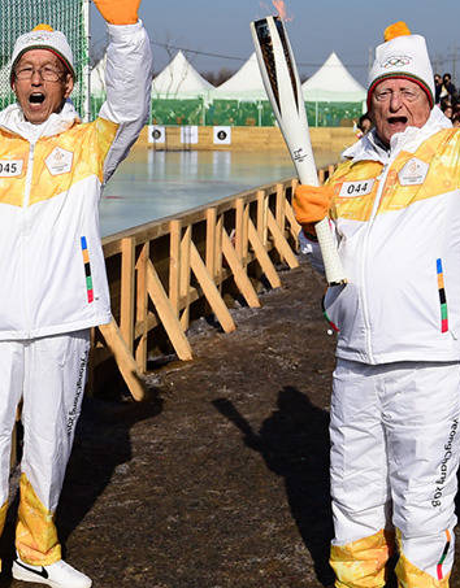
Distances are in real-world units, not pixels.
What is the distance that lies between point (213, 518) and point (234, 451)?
0.93 meters

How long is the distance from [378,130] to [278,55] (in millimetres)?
423

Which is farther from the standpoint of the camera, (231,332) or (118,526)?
(231,332)

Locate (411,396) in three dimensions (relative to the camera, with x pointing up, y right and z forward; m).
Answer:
(-0.32, 0.57, 3.06)

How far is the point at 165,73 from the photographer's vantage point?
51.5m

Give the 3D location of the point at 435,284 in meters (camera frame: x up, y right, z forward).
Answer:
(0.03, 0.63, 2.98)

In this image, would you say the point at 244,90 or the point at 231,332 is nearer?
the point at 231,332

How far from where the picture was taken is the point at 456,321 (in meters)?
3.01

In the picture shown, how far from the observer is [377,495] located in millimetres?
3272

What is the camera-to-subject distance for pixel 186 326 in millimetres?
8322

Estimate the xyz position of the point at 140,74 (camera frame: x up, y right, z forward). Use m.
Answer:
(0.75, -0.31, 3.29)

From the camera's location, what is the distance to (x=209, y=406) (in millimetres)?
6185

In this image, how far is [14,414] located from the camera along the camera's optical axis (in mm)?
3418

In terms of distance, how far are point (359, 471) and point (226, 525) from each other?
4.15 ft

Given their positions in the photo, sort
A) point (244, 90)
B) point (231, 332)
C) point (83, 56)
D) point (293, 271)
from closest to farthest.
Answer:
point (83, 56) → point (231, 332) → point (293, 271) → point (244, 90)

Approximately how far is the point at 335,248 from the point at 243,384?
371cm

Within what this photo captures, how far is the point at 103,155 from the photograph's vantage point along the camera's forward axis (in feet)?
11.3

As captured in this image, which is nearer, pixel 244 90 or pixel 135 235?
pixel 135 235

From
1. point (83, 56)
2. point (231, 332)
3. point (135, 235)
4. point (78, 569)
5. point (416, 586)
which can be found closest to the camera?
point (416, 586)

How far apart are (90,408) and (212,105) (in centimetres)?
3862

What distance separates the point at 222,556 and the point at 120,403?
2.39 m

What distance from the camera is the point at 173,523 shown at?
14.3 feet

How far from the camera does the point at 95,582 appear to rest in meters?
3.81
